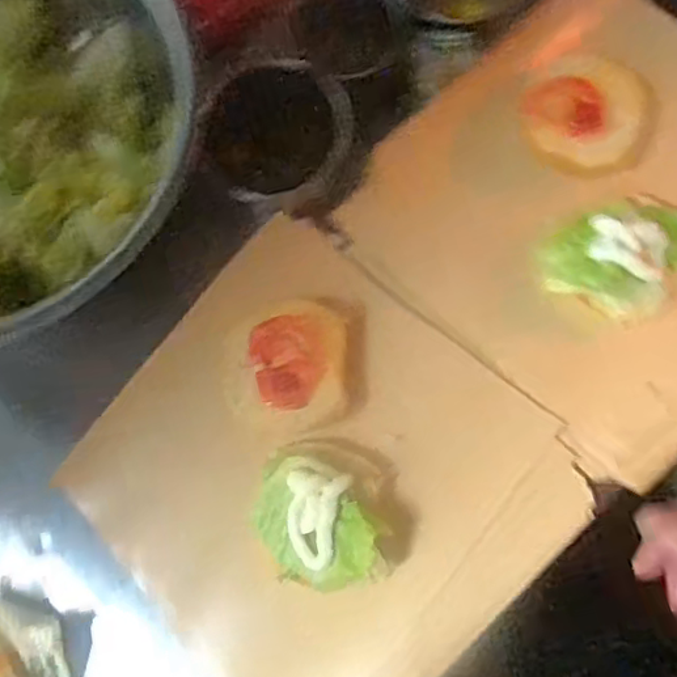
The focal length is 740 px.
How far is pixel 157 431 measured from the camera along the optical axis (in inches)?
23.74

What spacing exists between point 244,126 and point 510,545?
1.297ft

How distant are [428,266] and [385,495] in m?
0.198

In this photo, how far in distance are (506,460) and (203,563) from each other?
10.10 inches

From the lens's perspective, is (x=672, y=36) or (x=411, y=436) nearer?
(x=411, y=436)

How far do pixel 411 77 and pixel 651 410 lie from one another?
1.106ft

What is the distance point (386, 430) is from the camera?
60.3 cm

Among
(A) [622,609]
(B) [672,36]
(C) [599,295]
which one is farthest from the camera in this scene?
(B) [672,36]

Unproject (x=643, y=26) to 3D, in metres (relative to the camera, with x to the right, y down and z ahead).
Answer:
(0.275, -0.281, 0.672)

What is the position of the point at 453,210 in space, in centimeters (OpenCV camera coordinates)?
(10.0, -11.1, 64.6)

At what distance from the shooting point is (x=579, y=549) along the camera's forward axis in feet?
1.875

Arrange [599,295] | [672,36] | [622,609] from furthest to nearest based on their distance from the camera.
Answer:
[672,36]
[599,295]
[622,609]

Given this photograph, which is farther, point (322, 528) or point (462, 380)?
point (462, 380)

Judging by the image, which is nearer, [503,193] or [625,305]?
[625,305]

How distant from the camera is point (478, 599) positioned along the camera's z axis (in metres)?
0.569

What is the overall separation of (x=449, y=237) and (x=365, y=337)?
0.384 feet

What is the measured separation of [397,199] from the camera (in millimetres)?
650

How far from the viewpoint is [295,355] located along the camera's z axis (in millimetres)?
589

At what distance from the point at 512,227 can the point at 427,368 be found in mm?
143

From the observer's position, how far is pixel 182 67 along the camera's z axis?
58.9 centimetres

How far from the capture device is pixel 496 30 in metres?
0.655

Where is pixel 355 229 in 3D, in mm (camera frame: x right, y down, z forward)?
(15, -95, 645)

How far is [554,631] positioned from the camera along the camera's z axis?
0.540 metres
